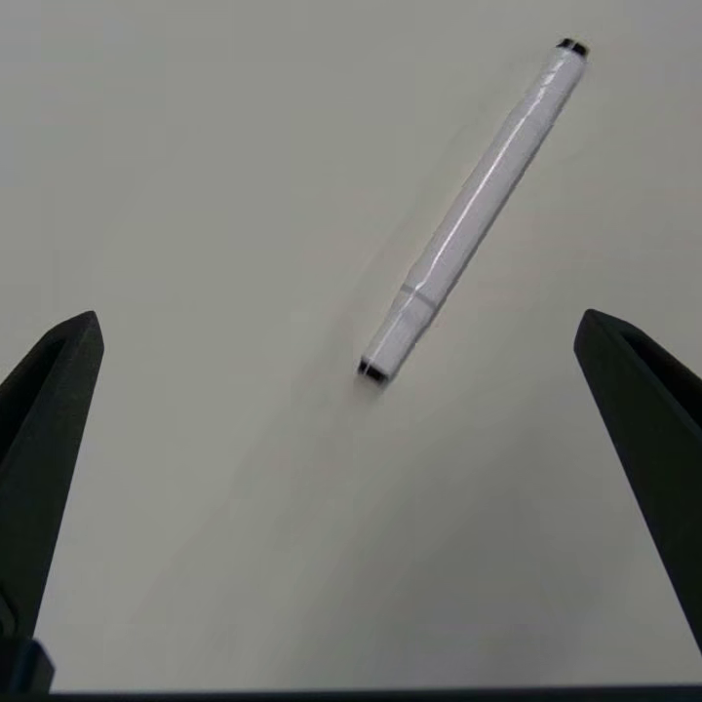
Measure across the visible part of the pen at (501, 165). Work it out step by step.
Actual span ≈ 15.3 cm
Opposite edges: (369, 377), (578, 43)
Span in the image = √((578 - 369)² + (377 - 43)²) = 394 px
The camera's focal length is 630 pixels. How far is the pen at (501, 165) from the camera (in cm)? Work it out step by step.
Distance from the camera = focal length · actual span / span in the image = 630 · 15.3 / 394 = 24.5 cm
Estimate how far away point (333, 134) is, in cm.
26.8
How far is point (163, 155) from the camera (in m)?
0.282
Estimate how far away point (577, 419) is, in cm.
24.3
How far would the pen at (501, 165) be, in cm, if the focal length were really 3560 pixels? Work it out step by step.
Distance from the camera = focal length · actual span / span in the image = 3560 · 15.3 / 394 = 138.2 cm
